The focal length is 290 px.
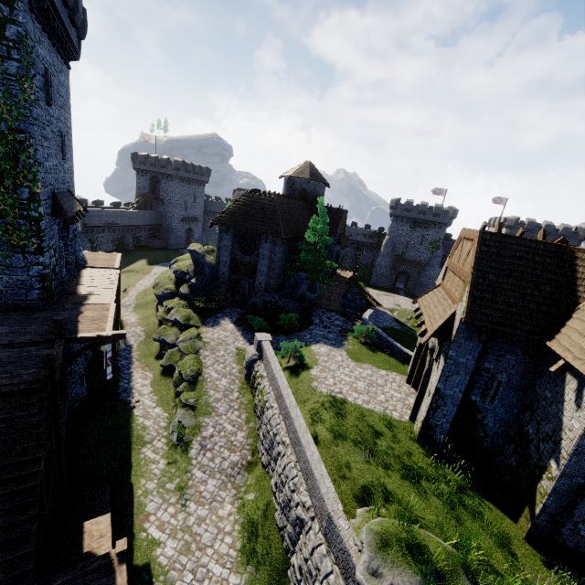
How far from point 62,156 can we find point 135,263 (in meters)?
31.2

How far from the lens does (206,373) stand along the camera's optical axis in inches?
771

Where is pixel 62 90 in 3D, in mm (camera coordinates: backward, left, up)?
(-17844, 14024, 12295)

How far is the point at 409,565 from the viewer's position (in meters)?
7.46

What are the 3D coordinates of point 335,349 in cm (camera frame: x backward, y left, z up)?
(-1980, -294, -387)

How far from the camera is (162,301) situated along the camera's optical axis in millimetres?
27891

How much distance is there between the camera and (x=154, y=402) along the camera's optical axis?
18266 mm

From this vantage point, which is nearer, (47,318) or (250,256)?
(47,318)

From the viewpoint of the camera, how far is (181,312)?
24.8 metres

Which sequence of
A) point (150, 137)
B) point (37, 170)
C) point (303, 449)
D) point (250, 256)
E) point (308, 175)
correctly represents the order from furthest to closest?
point (150, 137) → point (308, 175) → point (250, 256) → point (37, 170) → point (303, 449)

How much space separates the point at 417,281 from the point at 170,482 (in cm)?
5463

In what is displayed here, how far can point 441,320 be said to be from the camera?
11.8 meters

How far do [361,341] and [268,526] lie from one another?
1302 cm

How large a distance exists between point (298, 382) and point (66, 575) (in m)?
11.0

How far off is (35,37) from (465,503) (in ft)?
84.5

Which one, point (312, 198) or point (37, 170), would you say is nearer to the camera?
point (37, 170)

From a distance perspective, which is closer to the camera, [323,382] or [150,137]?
[323,382]

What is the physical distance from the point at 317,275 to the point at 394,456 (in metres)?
18.1

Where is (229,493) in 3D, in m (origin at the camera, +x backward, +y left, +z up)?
(-13.73, 2.94, -9.42)

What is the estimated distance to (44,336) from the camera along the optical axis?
502 inches

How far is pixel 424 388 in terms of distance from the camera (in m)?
13.4

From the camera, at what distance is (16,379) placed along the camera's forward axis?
10.0 meters

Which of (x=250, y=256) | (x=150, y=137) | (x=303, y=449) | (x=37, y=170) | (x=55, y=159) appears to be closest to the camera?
(x=303, y=449)
